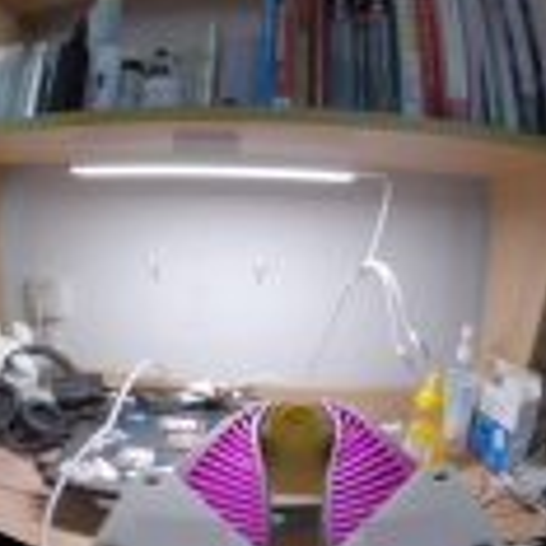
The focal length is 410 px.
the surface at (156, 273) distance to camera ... 800 mm
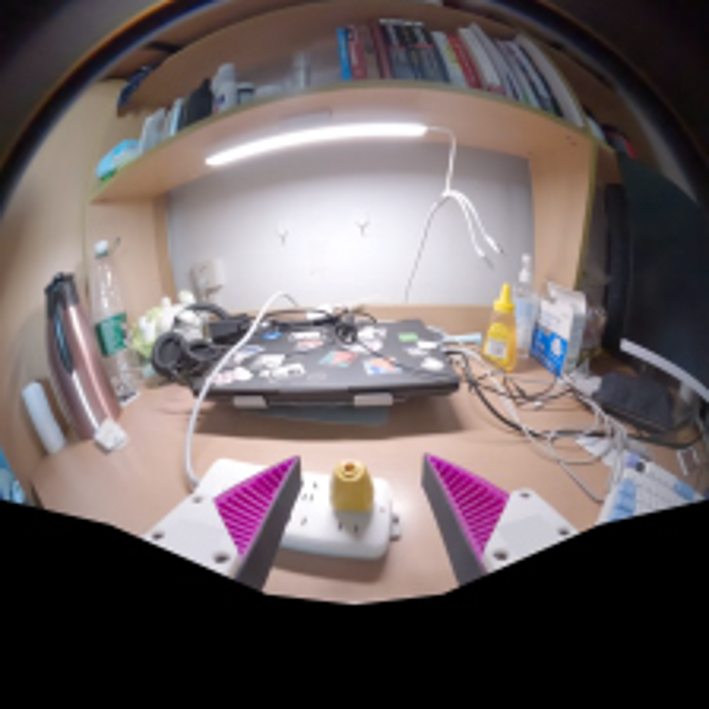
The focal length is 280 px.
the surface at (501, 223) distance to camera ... 613 mm
